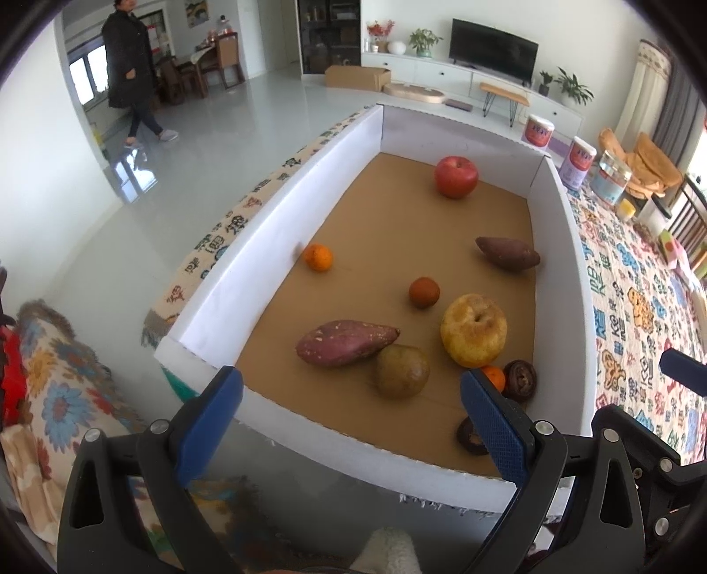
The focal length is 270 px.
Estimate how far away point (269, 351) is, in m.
0.259
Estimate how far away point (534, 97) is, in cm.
163.8
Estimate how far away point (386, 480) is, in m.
0.118
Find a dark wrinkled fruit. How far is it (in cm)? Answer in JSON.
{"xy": [521, 377], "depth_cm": 21.2}
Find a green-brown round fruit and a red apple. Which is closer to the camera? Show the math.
Green-brown round fruit: pixel (401, 375), depth ≈ 21.1 cm
Red apple: pixel (455, 174), depth ≈ 34.6 cm
Depths: 21.1 < 34.6
Closer to the camera: green-brown round fruit
